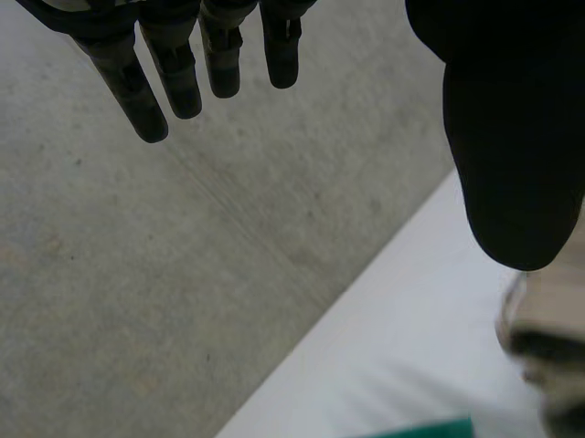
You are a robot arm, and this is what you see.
Prompt: What's the distance from my viewpoint to the point at (165,366) in m?
Response: 0.59

Prompt: Compared with the point at (342,338), is the point at (99,128) farther from the camera?
Response: yes

Prompt: What's the camera depth reading for the point at (384,184) in m?
Response: 0.73

Prompt: Any idea how far the point at (99,128) is from the point at (472,244) in m?
Response: 0.61

Prompt: In three-dimensional space, how far apart are the point at (165,366) and the point at (384,184) in m?
Response: 0.53

Prompt: Looking from the camera, how much further away is the point at (69,163) than the point at (472,244) in m?
Response: 0.13

